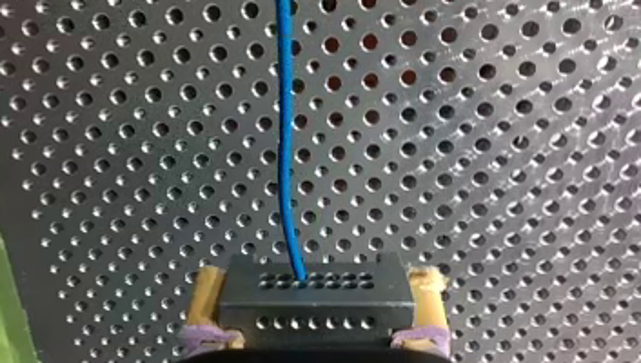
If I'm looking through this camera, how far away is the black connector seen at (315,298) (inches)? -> 4.4
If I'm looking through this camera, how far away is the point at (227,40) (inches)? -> 11.5
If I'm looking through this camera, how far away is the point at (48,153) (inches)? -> 12.9
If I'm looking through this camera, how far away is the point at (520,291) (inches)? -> 13.5
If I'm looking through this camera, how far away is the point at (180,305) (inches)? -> 14.2
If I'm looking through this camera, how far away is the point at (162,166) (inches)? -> 12.7
